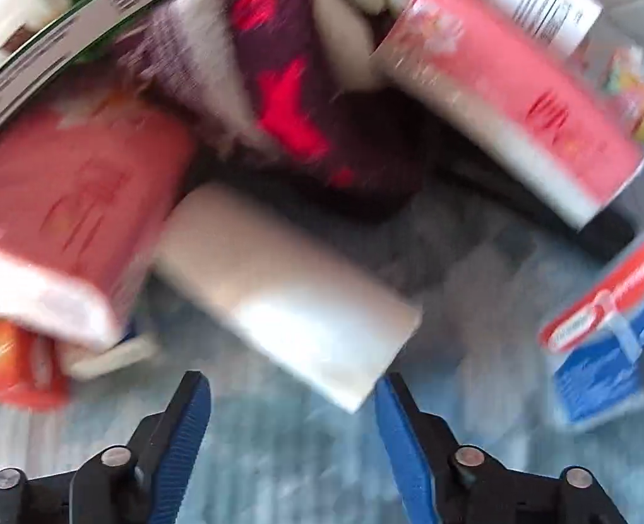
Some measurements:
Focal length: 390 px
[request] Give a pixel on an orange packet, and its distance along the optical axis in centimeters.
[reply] [17, 359], 11.5 centimeters
